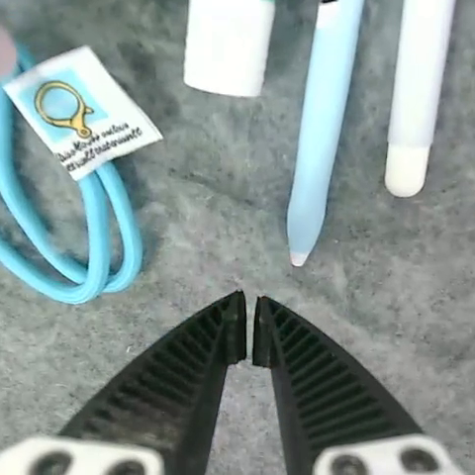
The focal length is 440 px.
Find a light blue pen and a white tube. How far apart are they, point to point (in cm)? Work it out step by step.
Light blue pen: at (324, 128), depth: about 12.1 cm
White tube: at (226, 46), depth: about 10.5 cm
Gap in the image plane: about 2.9 cm
Depth gap = 12.1 - 10.5 = 1.6 cm
Total distance = sqrt(gap in the image plane^2 + depth gap^2) = sqrt(2.9^2 + 1.6^2) = 3.3 cm
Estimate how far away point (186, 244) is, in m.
0.145
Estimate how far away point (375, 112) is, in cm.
12.8
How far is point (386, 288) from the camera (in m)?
0.151
